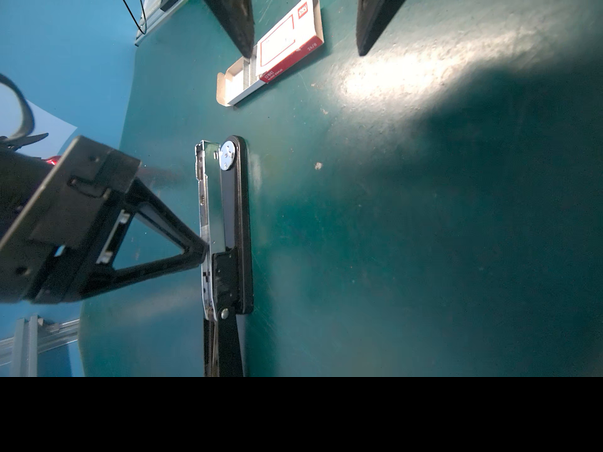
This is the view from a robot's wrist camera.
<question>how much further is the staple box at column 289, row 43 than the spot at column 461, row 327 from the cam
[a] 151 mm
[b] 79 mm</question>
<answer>b</answer>
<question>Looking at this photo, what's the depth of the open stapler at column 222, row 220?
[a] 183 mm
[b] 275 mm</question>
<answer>a</answer>
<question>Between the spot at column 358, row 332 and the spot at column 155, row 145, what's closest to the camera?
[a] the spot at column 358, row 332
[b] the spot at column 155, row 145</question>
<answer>a</answer>
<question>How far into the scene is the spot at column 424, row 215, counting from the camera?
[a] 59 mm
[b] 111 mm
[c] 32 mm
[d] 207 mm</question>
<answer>b</answer>
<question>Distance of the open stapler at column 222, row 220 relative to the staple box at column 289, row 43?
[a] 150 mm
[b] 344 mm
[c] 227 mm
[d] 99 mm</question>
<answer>a</answer>
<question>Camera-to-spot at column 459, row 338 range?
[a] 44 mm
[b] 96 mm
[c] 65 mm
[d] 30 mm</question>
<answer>b</answer>
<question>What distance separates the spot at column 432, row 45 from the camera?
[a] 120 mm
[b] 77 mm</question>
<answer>a</answer>
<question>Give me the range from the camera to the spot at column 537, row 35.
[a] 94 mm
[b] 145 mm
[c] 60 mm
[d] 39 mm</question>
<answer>a</answer>
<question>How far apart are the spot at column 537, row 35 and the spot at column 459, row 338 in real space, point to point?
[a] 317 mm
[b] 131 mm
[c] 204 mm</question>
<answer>b</answer>
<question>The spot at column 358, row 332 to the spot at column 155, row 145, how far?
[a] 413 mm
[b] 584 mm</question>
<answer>a</answer>
